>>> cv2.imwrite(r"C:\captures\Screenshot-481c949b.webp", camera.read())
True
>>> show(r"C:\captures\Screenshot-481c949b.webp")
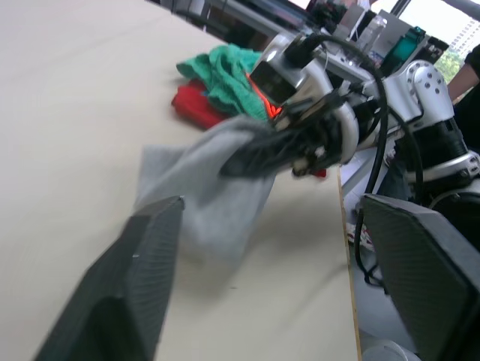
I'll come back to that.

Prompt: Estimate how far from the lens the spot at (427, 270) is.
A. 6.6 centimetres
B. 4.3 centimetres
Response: A. 6.6 centimetres

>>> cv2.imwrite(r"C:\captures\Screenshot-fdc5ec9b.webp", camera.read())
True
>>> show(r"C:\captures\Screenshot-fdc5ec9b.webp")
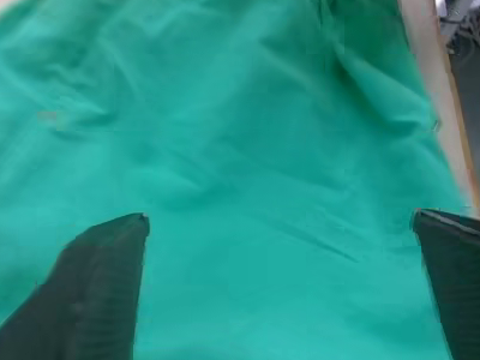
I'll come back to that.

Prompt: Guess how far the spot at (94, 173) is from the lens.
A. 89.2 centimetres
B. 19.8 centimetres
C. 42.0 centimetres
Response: B. 19.8 centimetres

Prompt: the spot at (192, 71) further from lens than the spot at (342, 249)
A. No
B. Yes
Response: B. Yes

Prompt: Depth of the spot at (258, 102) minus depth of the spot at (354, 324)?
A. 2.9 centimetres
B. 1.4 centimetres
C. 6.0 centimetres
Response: C. 6.0 centimetres

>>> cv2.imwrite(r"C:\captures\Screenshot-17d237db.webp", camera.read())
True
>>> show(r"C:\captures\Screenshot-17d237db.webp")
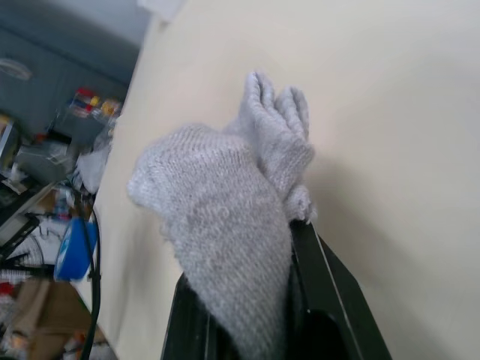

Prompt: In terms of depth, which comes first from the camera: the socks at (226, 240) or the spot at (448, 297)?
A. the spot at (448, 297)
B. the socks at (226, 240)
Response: B. the socks at (226, 240)

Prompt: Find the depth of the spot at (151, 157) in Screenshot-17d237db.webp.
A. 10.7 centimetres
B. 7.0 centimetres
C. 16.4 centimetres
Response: B. 7.0 centimetres

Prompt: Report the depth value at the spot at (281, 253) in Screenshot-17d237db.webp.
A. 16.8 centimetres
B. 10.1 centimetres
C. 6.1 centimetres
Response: C. 6.1 centimetres

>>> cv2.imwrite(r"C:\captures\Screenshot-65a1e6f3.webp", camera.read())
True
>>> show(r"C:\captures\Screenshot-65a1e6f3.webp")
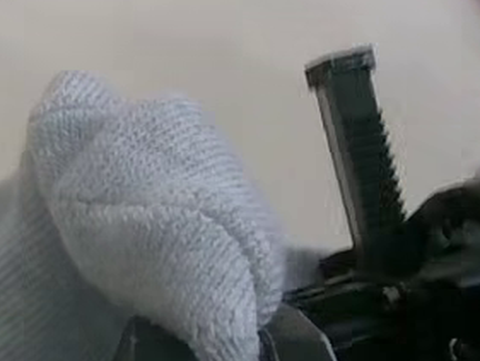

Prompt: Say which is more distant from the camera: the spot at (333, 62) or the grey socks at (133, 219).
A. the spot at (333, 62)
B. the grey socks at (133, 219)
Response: A. the spot at (333, 62)

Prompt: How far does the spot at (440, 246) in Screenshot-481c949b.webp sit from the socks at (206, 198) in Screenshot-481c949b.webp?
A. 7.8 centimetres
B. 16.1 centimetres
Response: B. 16.1 centimetres

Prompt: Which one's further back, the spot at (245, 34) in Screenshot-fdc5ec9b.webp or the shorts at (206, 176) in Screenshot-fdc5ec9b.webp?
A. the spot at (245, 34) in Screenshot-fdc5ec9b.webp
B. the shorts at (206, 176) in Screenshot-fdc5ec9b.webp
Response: A. the spot at (245, 34) in Screenshot-fdc5ec9b.webp

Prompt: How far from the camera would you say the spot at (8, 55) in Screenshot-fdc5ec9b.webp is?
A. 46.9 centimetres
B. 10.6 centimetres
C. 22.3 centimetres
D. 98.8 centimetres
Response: C. 22.3 centimetres

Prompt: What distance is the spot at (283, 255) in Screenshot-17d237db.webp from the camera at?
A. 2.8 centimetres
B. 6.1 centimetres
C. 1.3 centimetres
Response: B. 6.1 centimetres

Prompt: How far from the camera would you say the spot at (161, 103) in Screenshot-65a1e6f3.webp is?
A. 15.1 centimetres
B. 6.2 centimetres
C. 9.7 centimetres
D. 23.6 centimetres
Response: C. 9.7 centimetres

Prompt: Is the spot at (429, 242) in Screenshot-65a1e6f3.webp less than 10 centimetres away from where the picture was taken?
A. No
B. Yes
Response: A. No

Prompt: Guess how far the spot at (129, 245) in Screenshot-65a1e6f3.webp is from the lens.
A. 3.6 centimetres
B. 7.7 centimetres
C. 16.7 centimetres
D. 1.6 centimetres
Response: B. 7.7 centimetres

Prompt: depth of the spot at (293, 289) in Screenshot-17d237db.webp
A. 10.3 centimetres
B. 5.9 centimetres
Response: B. 5.9 centimetres

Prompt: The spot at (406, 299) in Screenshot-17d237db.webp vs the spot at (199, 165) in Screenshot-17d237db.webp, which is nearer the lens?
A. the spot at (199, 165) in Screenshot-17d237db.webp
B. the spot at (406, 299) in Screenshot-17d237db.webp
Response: A. the spot at (199, 165) in Screenshot-17d237db.webp

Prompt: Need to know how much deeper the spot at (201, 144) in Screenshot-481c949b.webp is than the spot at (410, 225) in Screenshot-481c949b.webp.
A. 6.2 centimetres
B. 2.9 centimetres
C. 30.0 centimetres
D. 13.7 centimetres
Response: D. 13.7 centimetres

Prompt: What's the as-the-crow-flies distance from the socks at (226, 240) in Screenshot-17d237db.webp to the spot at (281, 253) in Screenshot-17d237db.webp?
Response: 1.2 centimetres.

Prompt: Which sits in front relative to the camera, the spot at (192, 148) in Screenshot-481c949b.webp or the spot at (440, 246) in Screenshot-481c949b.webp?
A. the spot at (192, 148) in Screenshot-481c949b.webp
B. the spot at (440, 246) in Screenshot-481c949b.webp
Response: B. the spot at (440, 246) in Screenshot-481c949b.webp

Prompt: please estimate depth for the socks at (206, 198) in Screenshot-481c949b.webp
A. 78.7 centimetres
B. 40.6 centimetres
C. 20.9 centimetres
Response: C. 20.9 centimetres

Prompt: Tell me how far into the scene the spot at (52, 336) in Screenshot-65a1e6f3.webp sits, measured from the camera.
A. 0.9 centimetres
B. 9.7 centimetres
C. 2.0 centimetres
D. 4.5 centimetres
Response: B. 9.7 centimetres

